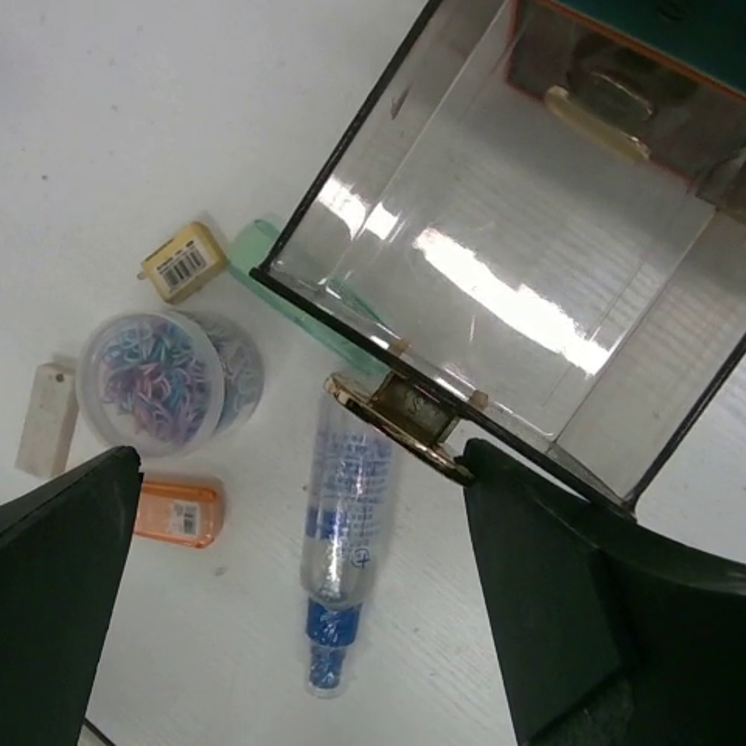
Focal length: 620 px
Input: Stitching this image onto the right end of a panorama, would the orange stick @ (x=181, y=513) sit nearer the stitch line than the far edge?
Output: Yes.
Input: From the camera's point of view, which way should the gripper move to get away from the tan eraser, left or right?
Output: Right.
Input: Does a rightward nudge carry the white stick @ (x=48, y=420) away from the centre or toward the centre of the image?
Output: Toward the centre.
Input: If the gripper moves left in the camera's view, relative to the tan eraser is it heading toward it or away from it?
Output: Toward it.
Input: Scanning the photo from top to bottom, which of the small bottle @ (x=345, y=521) or the tan eraser would you reach first?
Output: The tan eraser.
Input: When the small bottle @ (x=345, y=521) is spotted after the white stick @ (x=48, y=420) during a straight side-to-side glance across the photo, toward which side, right or left, is the glance moving?
Output: Right.
